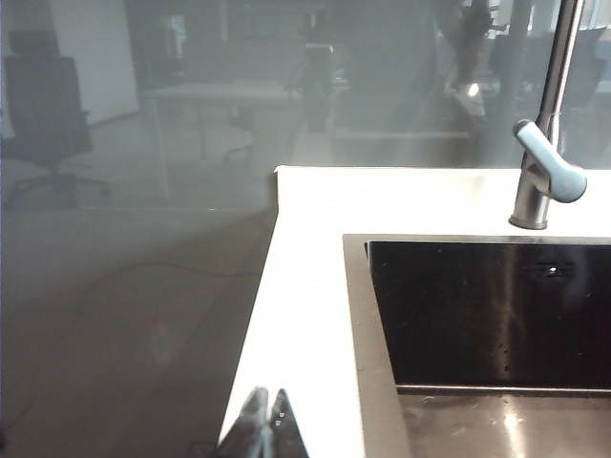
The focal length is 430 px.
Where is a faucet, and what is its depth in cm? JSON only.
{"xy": [548, 176], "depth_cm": 47.7}
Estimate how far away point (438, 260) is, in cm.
50.8
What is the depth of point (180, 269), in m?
0.695
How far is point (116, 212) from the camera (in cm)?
66.2
